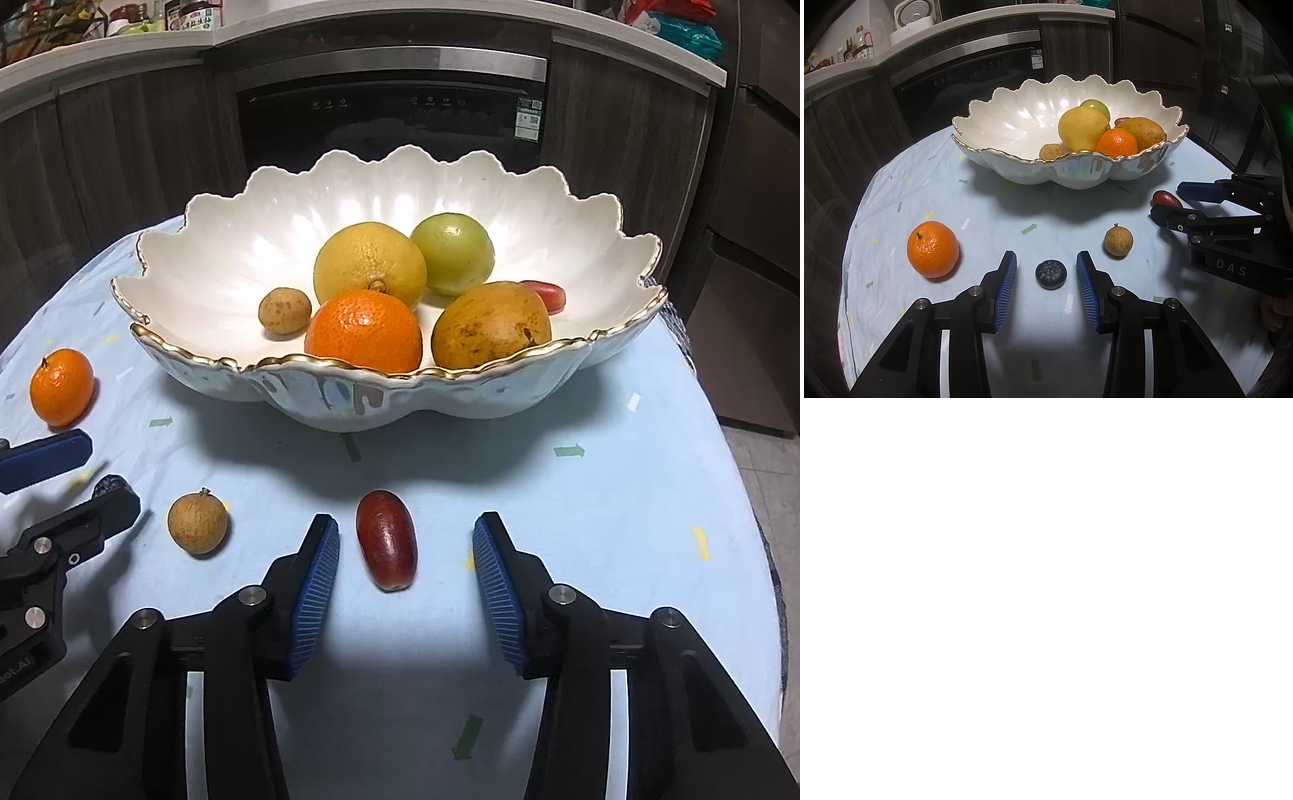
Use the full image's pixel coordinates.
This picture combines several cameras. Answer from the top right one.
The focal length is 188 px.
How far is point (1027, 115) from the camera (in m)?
0.291
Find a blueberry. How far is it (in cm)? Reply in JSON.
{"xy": [1051, 274], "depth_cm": 12.1}
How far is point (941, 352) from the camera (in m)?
0.089
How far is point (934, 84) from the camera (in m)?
0.487
